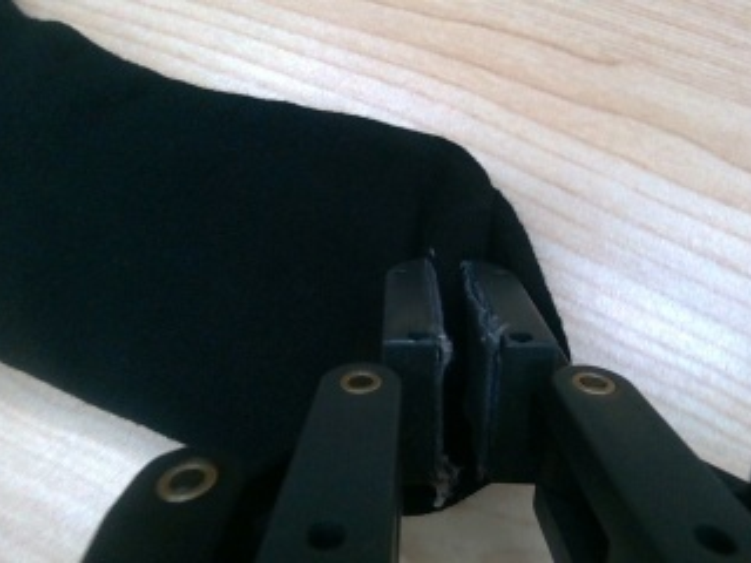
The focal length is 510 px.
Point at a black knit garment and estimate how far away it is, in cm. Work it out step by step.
Location: (160, 228)
Edge pixels: (152, 428), (256, 99)
Size in the image = sqrt((256 - 152)**2 + (428 - 99)**2) = 345 px
Actual size ~ 7.6 cm
Distance from the camera = focal length * actual size / size in the image = 510 * 7.6 / 345 = 11.2 cm
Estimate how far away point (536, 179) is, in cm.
13.0
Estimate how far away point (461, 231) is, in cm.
10.0
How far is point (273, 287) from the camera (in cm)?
9.9
